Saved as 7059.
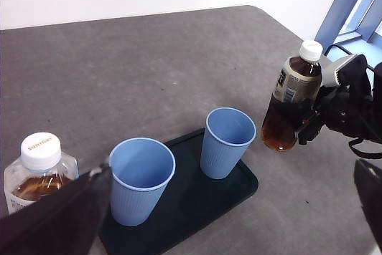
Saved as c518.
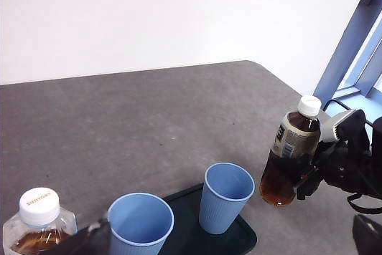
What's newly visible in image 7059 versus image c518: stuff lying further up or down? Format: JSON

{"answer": "down"}

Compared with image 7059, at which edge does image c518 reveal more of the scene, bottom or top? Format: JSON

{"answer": "top"}

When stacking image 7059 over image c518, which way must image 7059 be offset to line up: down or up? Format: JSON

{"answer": "down"}

